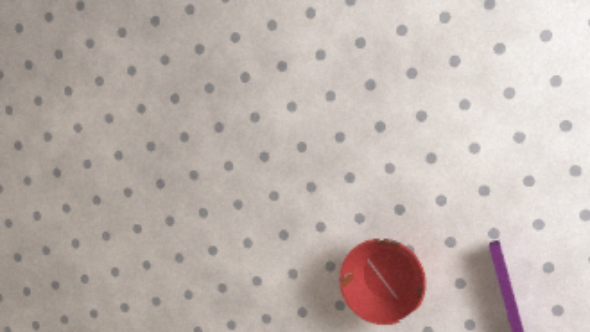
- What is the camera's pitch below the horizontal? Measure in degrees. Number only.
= 71
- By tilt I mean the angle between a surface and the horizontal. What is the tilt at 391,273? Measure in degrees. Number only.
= 0
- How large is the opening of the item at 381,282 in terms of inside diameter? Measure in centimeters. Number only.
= 7
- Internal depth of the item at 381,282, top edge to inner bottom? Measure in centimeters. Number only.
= 3
